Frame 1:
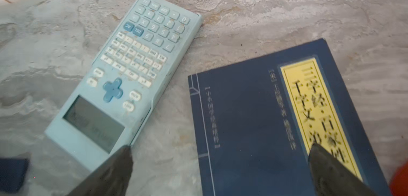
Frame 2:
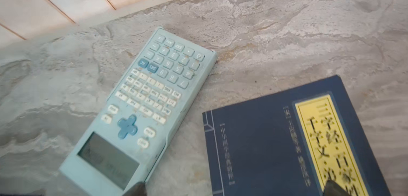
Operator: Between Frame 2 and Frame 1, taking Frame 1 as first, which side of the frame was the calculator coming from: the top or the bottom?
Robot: The top
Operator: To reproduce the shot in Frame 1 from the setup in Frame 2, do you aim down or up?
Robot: Down
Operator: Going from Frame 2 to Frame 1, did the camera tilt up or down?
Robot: Down
